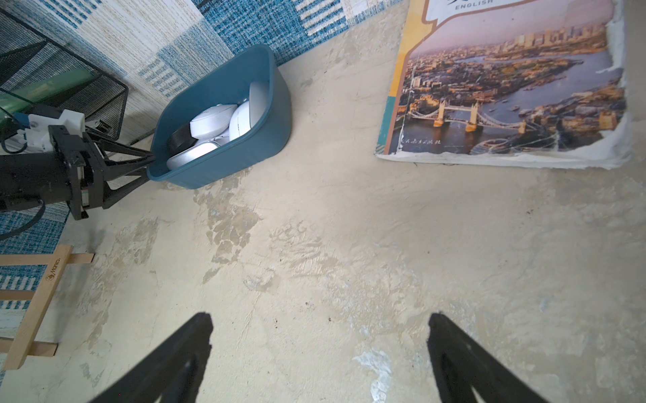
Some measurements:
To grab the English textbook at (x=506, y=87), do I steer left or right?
right
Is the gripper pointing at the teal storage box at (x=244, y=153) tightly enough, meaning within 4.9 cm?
No.
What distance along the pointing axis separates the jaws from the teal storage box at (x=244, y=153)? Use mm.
254
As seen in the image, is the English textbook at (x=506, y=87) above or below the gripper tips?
Above.
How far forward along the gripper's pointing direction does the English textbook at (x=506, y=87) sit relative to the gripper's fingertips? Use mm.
175
